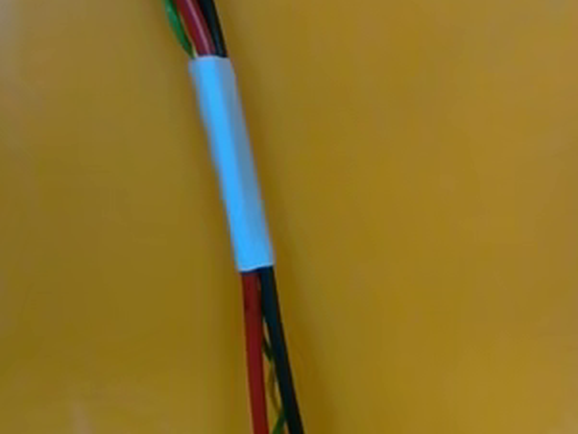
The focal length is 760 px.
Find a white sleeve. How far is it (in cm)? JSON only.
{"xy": [237, 171], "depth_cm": 8.7}
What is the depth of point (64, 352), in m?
0.098
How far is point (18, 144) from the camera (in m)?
0.088
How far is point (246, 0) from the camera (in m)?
0.083
